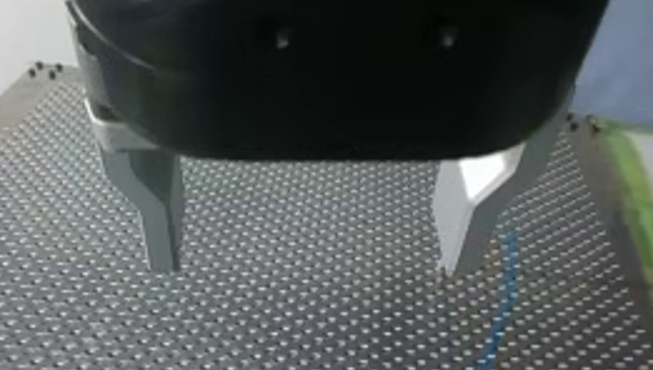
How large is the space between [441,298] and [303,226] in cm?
17.0

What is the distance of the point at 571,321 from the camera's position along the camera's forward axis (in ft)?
2.372

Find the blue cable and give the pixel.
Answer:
(494, 331)

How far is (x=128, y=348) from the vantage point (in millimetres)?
631

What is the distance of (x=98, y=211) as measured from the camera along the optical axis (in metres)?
0.806

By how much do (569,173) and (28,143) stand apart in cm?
66.7

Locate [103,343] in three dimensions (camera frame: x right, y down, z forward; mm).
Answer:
(-191, 137, 634)

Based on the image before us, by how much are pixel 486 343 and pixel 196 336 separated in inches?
10.13

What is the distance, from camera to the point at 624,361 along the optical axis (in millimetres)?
685

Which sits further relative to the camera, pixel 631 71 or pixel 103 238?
pixel 631 71

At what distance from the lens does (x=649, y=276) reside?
0.799 metres

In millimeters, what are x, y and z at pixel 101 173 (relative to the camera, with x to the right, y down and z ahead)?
(-263, -14, 872)

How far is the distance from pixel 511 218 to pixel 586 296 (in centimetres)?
13.9

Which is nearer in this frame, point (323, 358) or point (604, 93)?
point (323, 358)

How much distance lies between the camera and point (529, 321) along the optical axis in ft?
2.352

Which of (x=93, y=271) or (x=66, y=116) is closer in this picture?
(x=93, y=271)

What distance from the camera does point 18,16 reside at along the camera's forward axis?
1.563 m

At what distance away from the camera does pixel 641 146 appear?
1052mm
